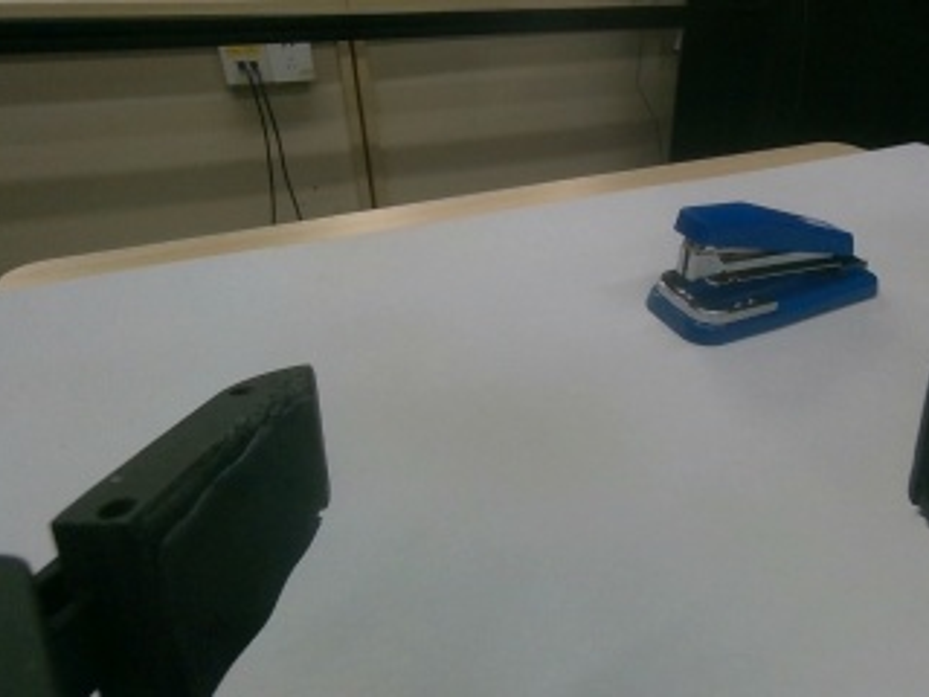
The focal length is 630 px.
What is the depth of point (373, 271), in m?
0.381
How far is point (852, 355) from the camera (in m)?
0.315
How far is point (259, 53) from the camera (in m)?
1.253
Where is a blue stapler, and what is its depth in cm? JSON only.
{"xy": [770, 268], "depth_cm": 33.8}
